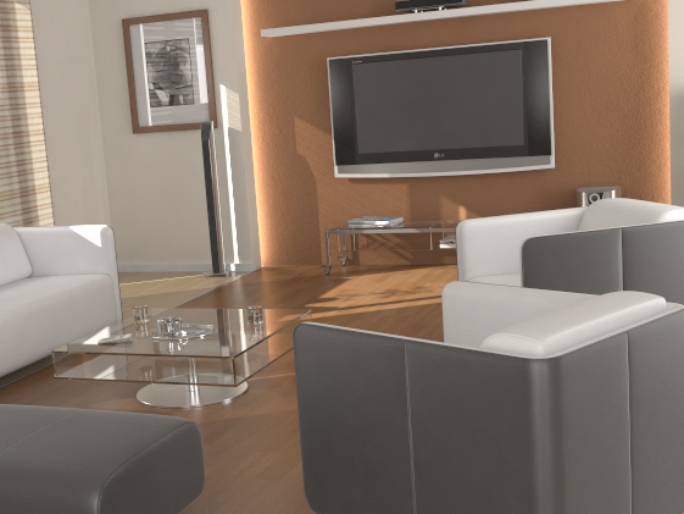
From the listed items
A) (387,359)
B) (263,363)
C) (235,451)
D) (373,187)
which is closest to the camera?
(387,359)

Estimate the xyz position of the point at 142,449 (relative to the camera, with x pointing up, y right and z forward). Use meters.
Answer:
(-0.58, -0.60, 3.22)

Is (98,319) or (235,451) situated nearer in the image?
(235,451)

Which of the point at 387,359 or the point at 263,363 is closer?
the point at 387,359

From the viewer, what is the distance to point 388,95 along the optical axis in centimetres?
788

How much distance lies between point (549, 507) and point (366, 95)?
5460 millimetres

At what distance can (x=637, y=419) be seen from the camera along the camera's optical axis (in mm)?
3031

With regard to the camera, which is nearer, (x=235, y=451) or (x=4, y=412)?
(x=4, y=412)

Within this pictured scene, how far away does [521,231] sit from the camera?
17.9ft

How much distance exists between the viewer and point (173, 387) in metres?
5.08

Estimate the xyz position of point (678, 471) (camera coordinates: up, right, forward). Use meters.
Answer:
(-0.62, 0.97, 3.22)

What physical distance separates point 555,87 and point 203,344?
3893mm

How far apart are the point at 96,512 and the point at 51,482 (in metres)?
0.17

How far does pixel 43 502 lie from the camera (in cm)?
303

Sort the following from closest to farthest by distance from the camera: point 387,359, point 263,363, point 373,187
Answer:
1. point 387,359
2. point 263,363
3. point 373,187

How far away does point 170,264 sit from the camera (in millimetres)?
8500

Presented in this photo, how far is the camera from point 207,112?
8.18m

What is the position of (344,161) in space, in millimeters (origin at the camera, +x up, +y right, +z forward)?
(705, 14, 8071)

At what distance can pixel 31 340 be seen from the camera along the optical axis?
5468 mm

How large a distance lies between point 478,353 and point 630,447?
0.53 metres

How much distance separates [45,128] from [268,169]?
5.67 ft

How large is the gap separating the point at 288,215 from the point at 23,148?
2.08m

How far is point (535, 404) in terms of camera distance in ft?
9.02
